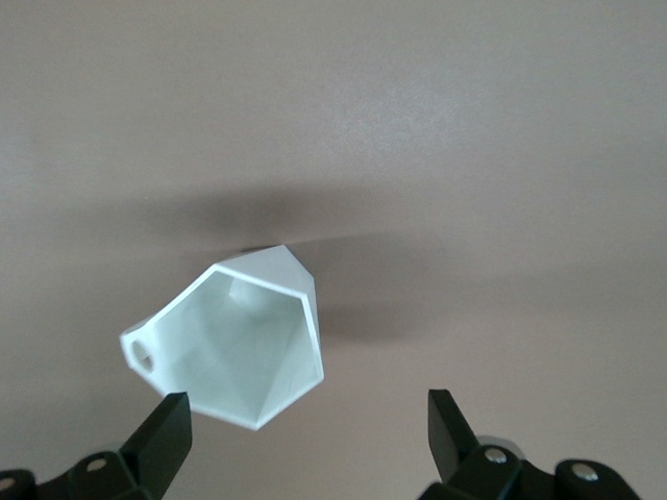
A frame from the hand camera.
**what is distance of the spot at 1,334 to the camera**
About 301 millimeters.

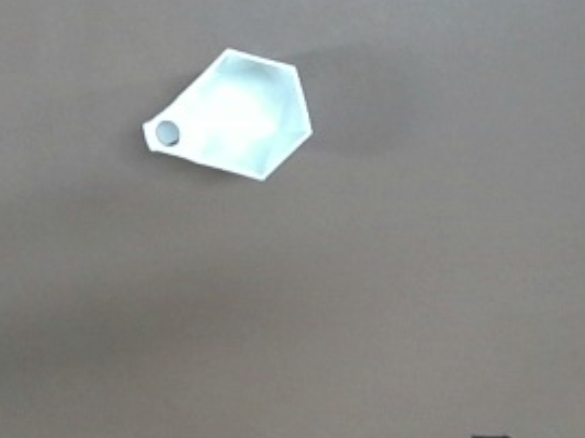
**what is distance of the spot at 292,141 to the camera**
About 607 millimeters.

